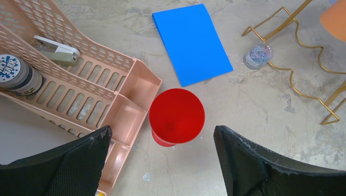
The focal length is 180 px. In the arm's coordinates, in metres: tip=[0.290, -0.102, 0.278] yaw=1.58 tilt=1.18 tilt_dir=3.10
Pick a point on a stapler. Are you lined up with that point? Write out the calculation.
Stapler: pixel (57, 50)
Going straight down, the gripper lands at: (155, 150)
Error right in the image ≈ -0.233 m
Error up in the image ≈ 0.211 m
Image right, in the arm's axes = (cos(yaw), sin(yaw)) = (cos(1.58), sin(1.58)) = (-0.009, 1.000)
Image up, in the arm's axes = (-sin(yaw), cos(yaw)) = (-1.000, -0.009)
Move = error right * image right + error up * image up = -0.233 * (-0.009, 1.000) + 0.211 * (-1.000, -0.009) = (-0.209, -0.235) m
Goal = tip + move = (0.290, -0.102) + (-0.209, -0.235) = (0.081, -0.337) m
Distance to move = sqrt((-0.209)^2 + (-0.235)^2) = 0.314 m
Lined up (within 0.02 m)? 0.314 >= 0.02, so no
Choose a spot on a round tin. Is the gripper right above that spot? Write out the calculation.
Round tin: pixel (16, 73)
Going straight down, the gripper lands at: (155, 150)
Error right in the image ≈ -0.268 m
Error up in the image ≈ 0.128 m
Image right, in the arm's axes = (cos(yaw), sin(yaw)) = (cos(1.58), sin(1.58)) = (-0.009, 1.000)
Image up, in the arm's axes = (-sin(yaw), cos(yaw)) = (-1.000, -0.009)
Move = error right * image right + error up * image up = -0.268 * (-0.009, 1.000) + 0.128 * (-1.000, -0.009) = (-0.126, -0.269) m
Goal = tip + move = (0.290, -0.102) + (-0.126, -0.269) = (0.164, -0.371) m
Distance to move = sqrt((-0.126)^2 + (-0.269)^2) = 0.297 m
Lined up (within 0.02 m)? 0.297 >= 0.02, so no
